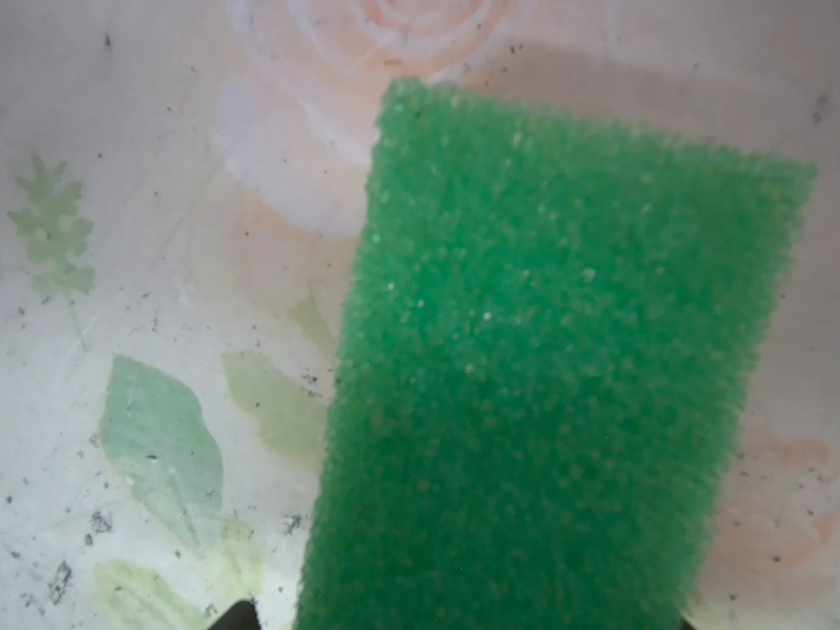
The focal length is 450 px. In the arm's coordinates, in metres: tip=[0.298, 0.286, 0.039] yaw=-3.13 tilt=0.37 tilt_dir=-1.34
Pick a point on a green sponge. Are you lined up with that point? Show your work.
Green sponge: at (569, 264)
Spot straight below the gripper: (443, 627)
Gap right in the image ≈ 0.022 m
Gap up in the image ≈ 0.068 m
Image right, in the arm's axes = (cos(yaw), sin(yaw)) = (cos(-3.13), sin(-3.13)) = (-1.000, -0.012)
Image up, in the arm's axes = (-sin(yaw), cos(yaw)) = (0.012, -1.000)
Move = gap right × image right + gap up × image up = 0.022 × (-1.000, -0.012) + 0.068 × (0.012, -1.000) = (-0.021, -0.068) m
New position = tip + move = (0.298, 0.286) + (-0.021, -0.068) = (0.277, 0.218) m
Length of the move = √((-0.021)² + (-0.068)²) = 0.071 m
Lined up (within 0.02 m)? 0.071 ≥ 0.02, so no
